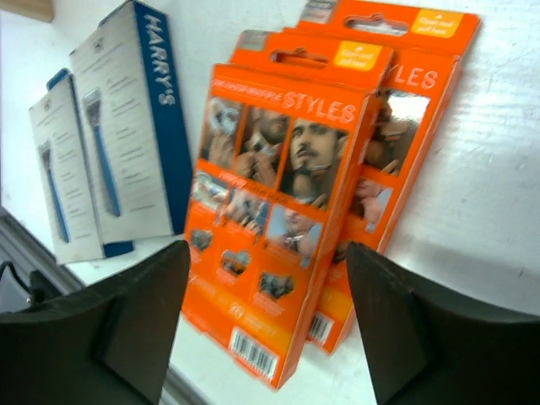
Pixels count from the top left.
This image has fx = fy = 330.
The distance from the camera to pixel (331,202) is 6 inches.
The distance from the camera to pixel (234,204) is 8 inches.
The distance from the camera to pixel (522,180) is 6 inches.
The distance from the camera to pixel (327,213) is 6 inches.
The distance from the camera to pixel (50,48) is 16 inches.
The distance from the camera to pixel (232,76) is 7 inches.
